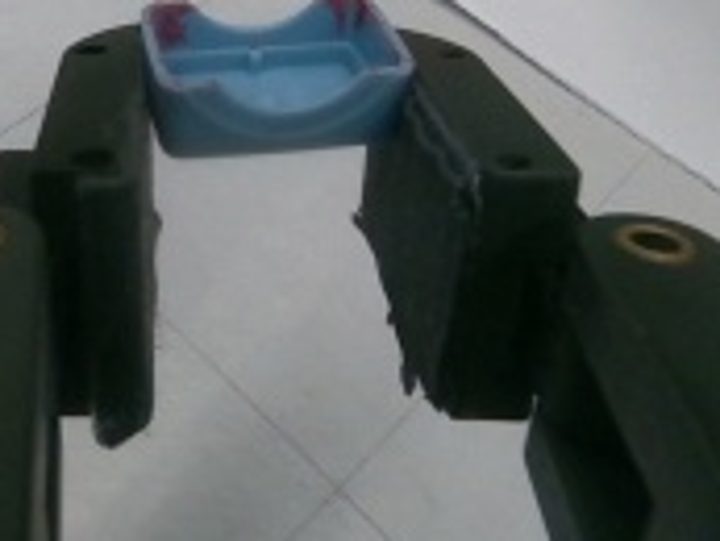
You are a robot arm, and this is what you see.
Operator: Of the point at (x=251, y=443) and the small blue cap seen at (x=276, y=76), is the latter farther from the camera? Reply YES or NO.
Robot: NO
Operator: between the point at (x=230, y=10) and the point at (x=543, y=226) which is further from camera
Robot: point at (x=230, y=10)
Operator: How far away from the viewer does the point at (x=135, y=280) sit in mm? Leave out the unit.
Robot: 74
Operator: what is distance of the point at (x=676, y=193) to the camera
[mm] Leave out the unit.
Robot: 197
